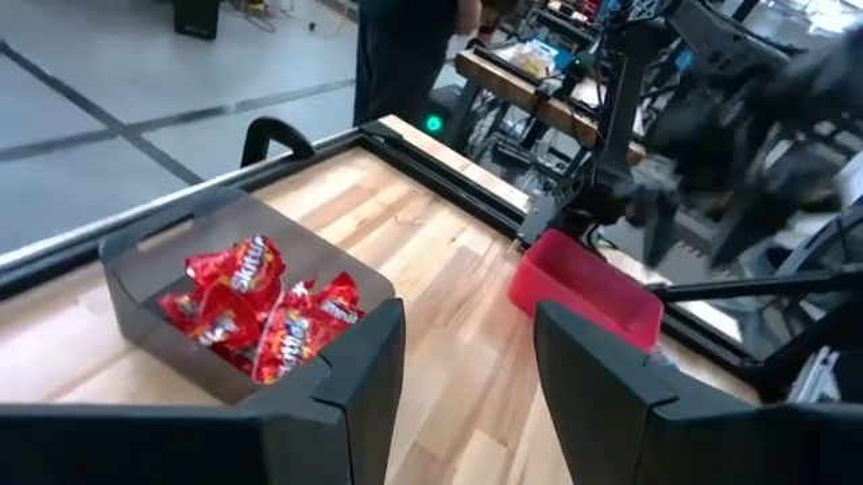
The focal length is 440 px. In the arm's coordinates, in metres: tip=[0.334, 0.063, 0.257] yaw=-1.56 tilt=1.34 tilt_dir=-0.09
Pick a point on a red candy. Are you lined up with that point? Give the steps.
Red candy: pixel (258, 317)
Where the gripper would land if lowered vertically: below the picture
Offset right in the picture ~ -0.075 m
Offset up in the picture ~ 0.167 m
Picture right, in the arm's axes = (cos(yaw), sin(yaw)) = (cos(-1.56), sin(-1.56)) = (0.011, -1.000)
Picture up, in the arm's axes = (-sin(yaw), cos(yaw)) = (1.000, 0.011)
Move = offset right * picture right + offset up * picture up = -0.075 * (0.011, -1.000) + 0.167 * (1.000, 0.011) = (0.166, 0.077) m
Goal = tip + move = (0.334, 0.063) + (0.166, 0.077) = (0.500, 0.140) m
Distance to move = sqrt(0.166**2 + 0.077**2) = 0.183 m
Lined up (within 0.02 m)? 0.183 >= 0.02, so no
